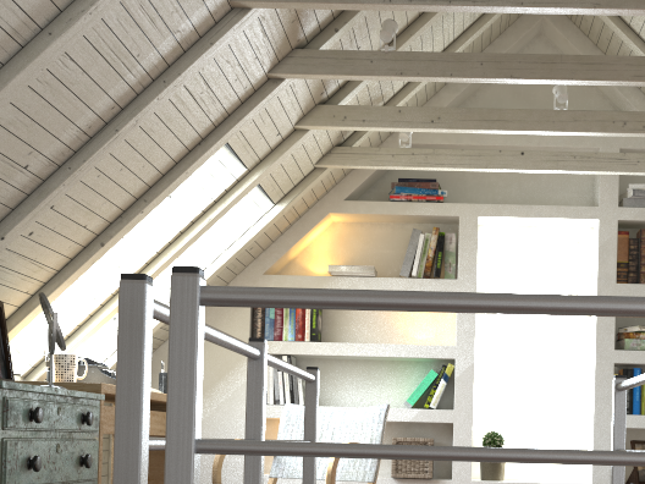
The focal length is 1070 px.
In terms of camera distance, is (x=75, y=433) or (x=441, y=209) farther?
(x=441, y=209)

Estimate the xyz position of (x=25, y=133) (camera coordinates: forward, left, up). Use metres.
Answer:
(3.01, 0.77, 0.27)

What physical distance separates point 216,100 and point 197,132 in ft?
0.51

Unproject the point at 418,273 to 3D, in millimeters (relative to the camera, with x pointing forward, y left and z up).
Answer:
(5434, -481, -154)

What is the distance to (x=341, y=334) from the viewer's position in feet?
18.4

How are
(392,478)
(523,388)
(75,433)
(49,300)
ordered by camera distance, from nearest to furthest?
(75,433) → (49,300) → (392,478) → (523,388)

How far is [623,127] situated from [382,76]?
3.57ft

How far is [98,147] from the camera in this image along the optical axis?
129 inches

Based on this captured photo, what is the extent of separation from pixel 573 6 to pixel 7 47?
152 cm

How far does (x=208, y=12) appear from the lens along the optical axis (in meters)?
3.23

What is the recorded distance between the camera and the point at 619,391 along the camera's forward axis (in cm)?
269

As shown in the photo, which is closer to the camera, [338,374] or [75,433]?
[75,433]

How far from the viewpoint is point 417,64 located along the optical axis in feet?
12.4

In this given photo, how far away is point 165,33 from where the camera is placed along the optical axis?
314cm

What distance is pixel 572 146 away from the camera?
5432mm

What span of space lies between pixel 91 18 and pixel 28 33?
0.15 m

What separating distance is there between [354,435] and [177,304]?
324 centimetres

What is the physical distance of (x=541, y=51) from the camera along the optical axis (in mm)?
5747

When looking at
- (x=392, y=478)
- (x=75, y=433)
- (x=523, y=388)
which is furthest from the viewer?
(x=523, y=388)

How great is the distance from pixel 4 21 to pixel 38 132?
0.51 metres

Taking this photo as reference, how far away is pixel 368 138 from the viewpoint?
17.4 feet

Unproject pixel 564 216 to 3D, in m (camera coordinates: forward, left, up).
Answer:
(5.37, -1.21, 0.13)
